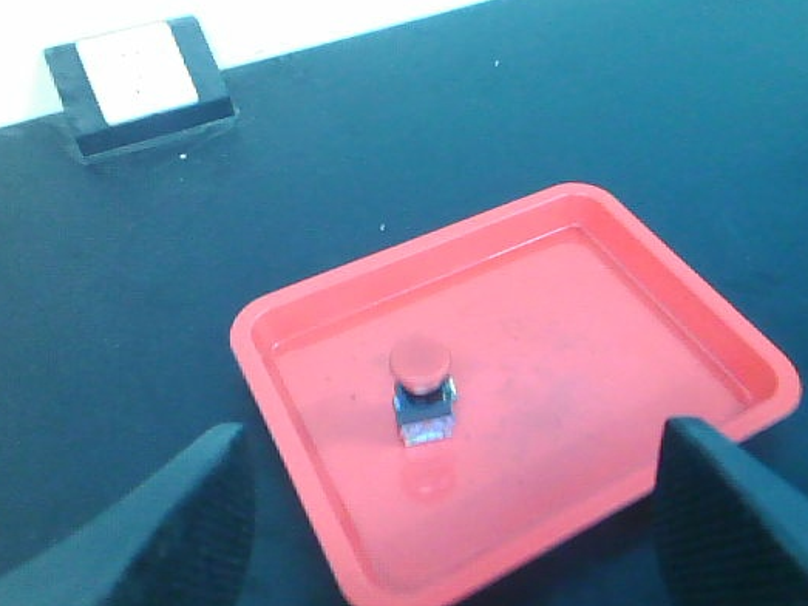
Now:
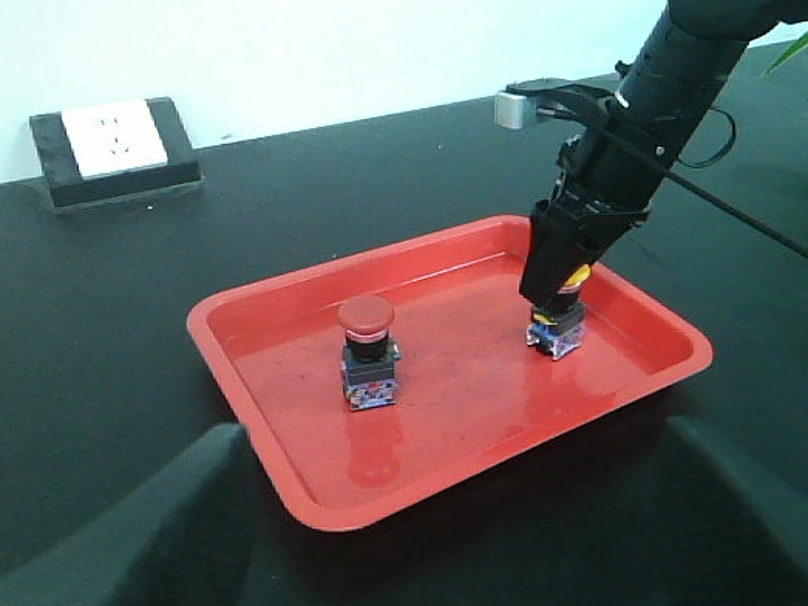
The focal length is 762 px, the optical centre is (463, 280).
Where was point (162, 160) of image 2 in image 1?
[192, 97]
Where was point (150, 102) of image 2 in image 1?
[173, 25]
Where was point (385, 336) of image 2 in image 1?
[441, 382]
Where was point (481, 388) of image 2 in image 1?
[542, 418]
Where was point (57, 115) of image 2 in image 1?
[73, 47]
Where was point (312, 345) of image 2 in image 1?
[362, 354]
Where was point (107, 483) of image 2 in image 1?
hidden
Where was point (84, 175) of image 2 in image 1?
[109, 120]
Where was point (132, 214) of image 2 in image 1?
[164, 165]
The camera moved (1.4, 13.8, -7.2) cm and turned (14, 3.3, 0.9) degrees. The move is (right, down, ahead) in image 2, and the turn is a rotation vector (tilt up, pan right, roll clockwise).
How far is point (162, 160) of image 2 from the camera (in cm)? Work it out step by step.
Match in image 1: (192, 97)
Lens distortion: small
Corrected for the turn = (192, 97) rotated by (-14, -3.3, -0.9) degrees = (148, 289)
Parallax in y = 289 - 160 = 129 px
Pixels from centre = 289 - 280 = 9 px
Depth = (focal length * move down - pixels from centre * move ahead) / parallax = (762 * 13.8 - 9 * (-7.2)) / 129 = (10515.6 - (-64.8)) / 129 = 10580.4 / 129 = 82.0 cm
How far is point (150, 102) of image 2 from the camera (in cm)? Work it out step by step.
Match in image 1: (173, 25)
Lens distortion: small
Corrected for the turn = (173, 25) rotated by (-14, -3.3, -0.9) degrees = (135, 221)
Parallax in y = 221 - 102 = 119 px
Pixels from centre = 221 - 280 = -59 px
Depth = (focal length * move down - pixels from centre * move ahead) / parallax = (762 * 13.8 - (-59) * (-7.2)) / 119 = (10515.6 - 424.8) / 119 = 10090.8 / 119 = 84.8 cm
